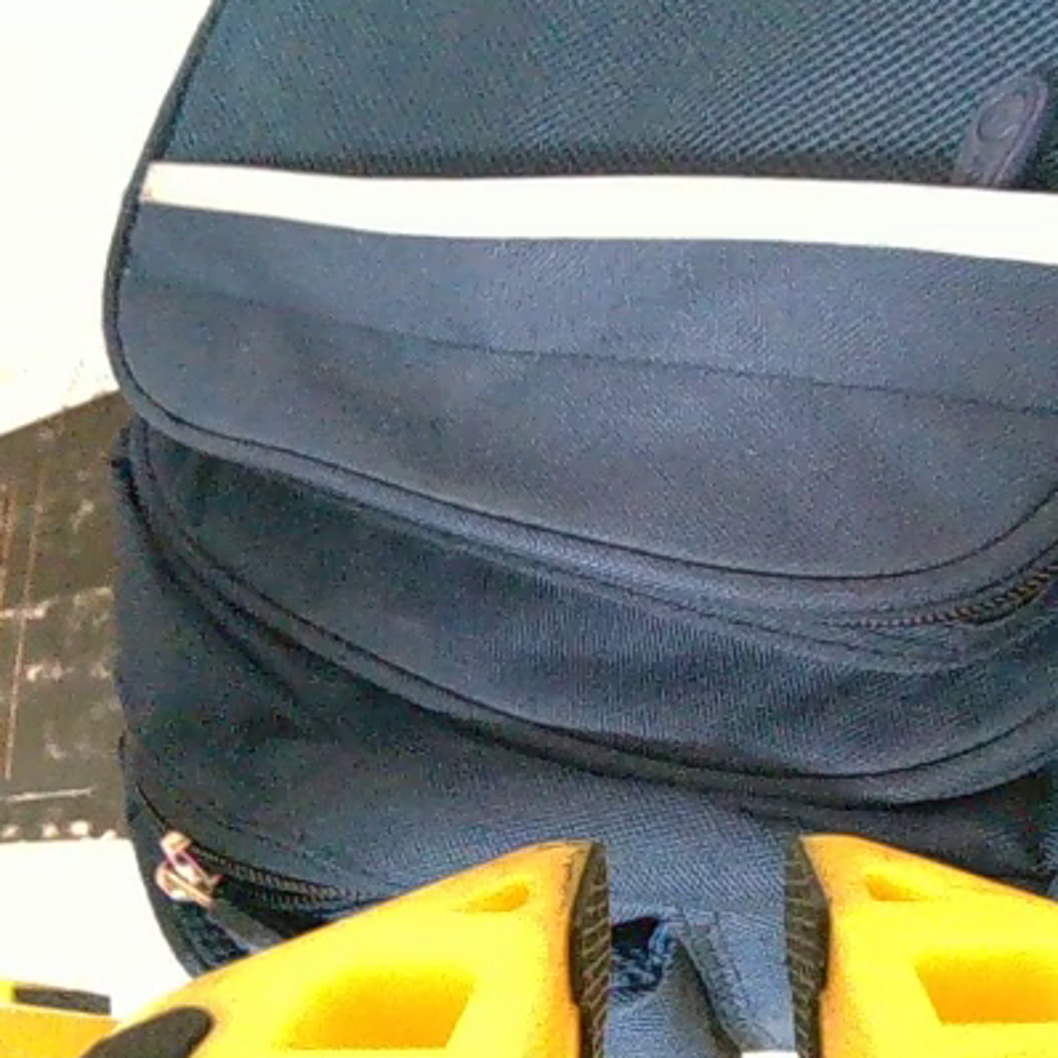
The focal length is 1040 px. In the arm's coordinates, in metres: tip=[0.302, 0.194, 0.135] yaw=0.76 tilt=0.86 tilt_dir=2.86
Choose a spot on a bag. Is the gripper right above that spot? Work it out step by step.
Bag: at (705, 253)
Going straight down, the gripper lands at: (921, 845)
Error right in the image ≈ -0.020 m
Error up in the image ≈ 0.088 m
Image right, in the arm's axes = (cos(yaw), sin(yaw)) = (cos(0.76), sin(0.76)) = (0.725, 0.689)
Image up, in the arm's axes = (-sin(yaw), cos(yaw)) = (-0.689, 0.725)
Move = error right × image right + error up × image up = -0.020 × (0.725, 0.689) + 0.088 × (-0.689, 0.725) = (-0.075, 0.050) m
New position = tip + move = (0.302, 0.194) + (-0.075, 0.050) = (0.227, 0.244) m
Distance to move = √((-0.075)² + 0.050²) = 0.090 m
Lined up (within 0.02 m)? 0.090 ≥ 0.02, so no
